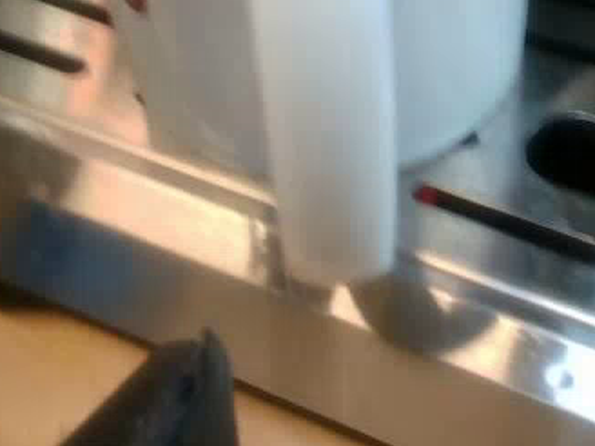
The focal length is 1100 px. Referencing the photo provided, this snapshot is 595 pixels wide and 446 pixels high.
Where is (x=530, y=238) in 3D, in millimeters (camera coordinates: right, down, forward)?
(42, 3, 196)

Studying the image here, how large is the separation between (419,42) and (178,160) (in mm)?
54

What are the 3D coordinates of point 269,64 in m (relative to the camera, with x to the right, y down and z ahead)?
(-0.004, -0.020, 0.141)

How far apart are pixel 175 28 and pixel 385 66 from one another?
5.4 centimetres

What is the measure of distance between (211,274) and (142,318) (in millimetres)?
28

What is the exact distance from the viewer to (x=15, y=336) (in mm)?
258

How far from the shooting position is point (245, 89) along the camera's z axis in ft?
0.614

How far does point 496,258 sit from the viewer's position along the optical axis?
0.192 m

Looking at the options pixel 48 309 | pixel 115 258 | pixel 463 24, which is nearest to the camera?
pixel 463 24

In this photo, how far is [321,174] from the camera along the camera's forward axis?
0.487ft

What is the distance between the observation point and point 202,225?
8.07 inches

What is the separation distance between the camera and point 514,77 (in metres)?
0.218

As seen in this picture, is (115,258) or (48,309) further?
(48,309)

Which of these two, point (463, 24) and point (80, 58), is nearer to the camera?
point (463, 24)

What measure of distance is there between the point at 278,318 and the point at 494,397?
42 millimetres

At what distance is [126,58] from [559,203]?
0.094 metres

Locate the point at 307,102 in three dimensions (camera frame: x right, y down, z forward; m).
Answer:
(0.001, -0.015, 0.141)

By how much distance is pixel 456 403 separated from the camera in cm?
19.1

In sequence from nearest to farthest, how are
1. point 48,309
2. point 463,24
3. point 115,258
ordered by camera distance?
point 463,24, point 115,258, point 48,309

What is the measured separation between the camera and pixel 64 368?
0.825 ft

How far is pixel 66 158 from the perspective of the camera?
21.8 centimetres

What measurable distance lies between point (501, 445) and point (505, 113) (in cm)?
6.4
